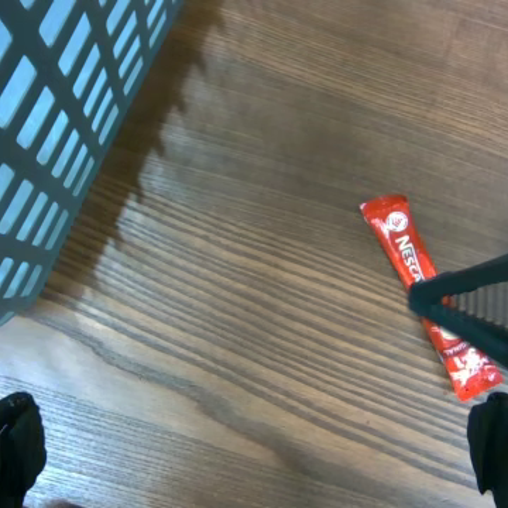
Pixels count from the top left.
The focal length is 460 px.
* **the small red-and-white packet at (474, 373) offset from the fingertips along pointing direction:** 176 mm
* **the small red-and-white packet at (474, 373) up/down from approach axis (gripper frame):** 139 mm down
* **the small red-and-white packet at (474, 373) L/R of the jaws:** Right
